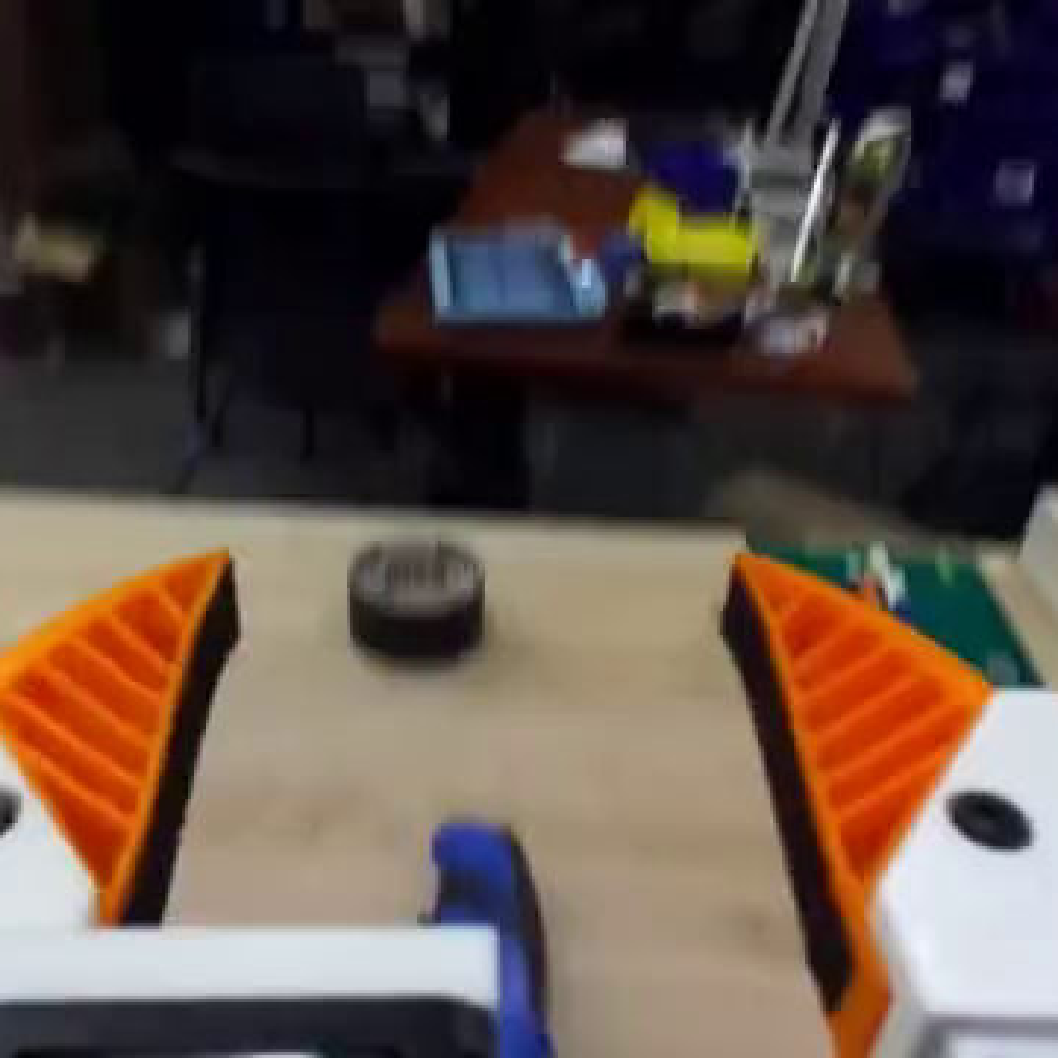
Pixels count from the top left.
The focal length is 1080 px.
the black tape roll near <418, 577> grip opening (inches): 3.1
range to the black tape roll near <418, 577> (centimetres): 66.6
